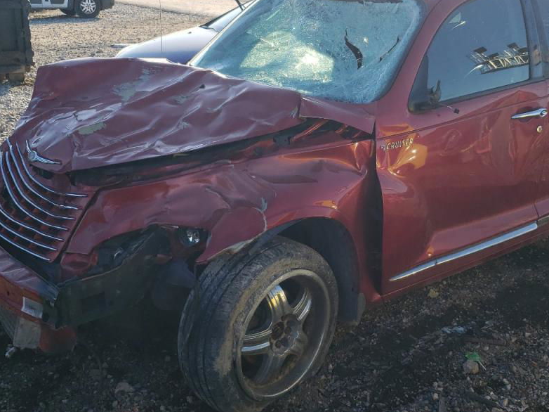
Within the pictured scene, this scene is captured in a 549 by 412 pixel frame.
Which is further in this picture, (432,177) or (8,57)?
(8,57)

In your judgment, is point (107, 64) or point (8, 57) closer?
point (107, 64)

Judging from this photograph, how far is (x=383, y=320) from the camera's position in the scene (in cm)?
380

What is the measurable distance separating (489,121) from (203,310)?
1761 mm

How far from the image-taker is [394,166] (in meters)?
3.12

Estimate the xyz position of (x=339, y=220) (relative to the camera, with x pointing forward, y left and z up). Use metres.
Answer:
(3.00, -0.29, -0.06)

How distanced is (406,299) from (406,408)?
3.41 feet

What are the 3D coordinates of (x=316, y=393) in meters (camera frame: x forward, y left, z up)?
(3.20, -0.20, -0.87)

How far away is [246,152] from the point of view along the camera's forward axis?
294 centimetres

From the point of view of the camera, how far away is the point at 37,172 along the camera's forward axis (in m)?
3.12

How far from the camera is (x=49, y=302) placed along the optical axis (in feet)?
8.74

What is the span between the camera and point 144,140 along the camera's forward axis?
293cm

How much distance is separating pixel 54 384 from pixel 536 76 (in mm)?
2930

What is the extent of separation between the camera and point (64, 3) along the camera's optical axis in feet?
67.8

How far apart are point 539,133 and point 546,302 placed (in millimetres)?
1011

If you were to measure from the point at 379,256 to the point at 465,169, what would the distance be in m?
0.66

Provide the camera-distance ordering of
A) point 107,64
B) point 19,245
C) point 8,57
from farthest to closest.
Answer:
point 8,57 → point 107,64 → point 19,245

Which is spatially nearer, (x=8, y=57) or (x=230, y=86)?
(x=230, y=86)

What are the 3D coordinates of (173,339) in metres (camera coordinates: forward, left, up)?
(3.60, 0.52, -0.68)

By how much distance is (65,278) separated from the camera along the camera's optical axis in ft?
8.95

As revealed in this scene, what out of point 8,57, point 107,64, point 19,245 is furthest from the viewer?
point 8,57

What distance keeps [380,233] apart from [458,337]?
0.89 metres

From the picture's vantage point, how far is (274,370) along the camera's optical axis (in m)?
3.08
